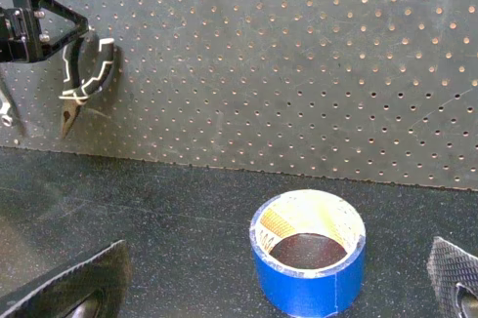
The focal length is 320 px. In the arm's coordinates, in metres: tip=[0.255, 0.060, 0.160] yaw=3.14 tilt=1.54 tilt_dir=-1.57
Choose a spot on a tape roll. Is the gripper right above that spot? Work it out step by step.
Tape roll: at (311, 293)
Spot straight below the gripper: below the picture
Gap right in the picture ≈ 0.009 m
Gap up in the picture ≈ 0.071 m
Picture right, in the arm's axes = (cos(yaw), sin(yaw)) = (cos(3.14), sin(3.14)) = (-1.000, 0.002)
Picture up, in the arm's axes = (-sin(yaw), cos(yaw)) = (-0.002, -1.000)
Move = gap right × picture right + gap up × picture up = 0.009 × (-1.000, 0.002) + 0.071 × (-0.002, -1.000) = (-0.009, -0.071) m
Goal = tip + move = (0.255, 0.060) + (-0.009, -0.071) = (0.246, -0.011) m
Distance to move = √((-0.009)² + (-0.071)²) = 0.072 m
Lined up (within 0.02 m)? 0.072 ≥ 0.02, so no
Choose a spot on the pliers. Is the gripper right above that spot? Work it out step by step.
Pliers: at (78, 90)
Spot straight below the gripper: below the picture
Gap right in the picture ≈ -0.263 m
Gap up in the picture ≈ 0.306 m
Picture right, in the arm's axes = (cos(yaw), sin(yaw)) = (cos(3.14), sin(3.14)) = (-1.000, 0.002)
Picture up, in the arm's axes = (-sin(yaw), cos(yaw)) = (-0.002, -1.000)
Move = gap right × picture right + gap up × picture up = -0.263 × (-1.000, 0.002) + 0.306 × (-0.002, -1.000) = (0.262, -0.307) m
Goal = tip + move = (0.255, 0.060) + (0.262, -0.307) = (0.517, -0.247) m
Distance to move = √(0.262² + (-0.307)²) = 0.404 m
Lined up (within 0.02 m)? 0.404 ≥ 0.02, so no
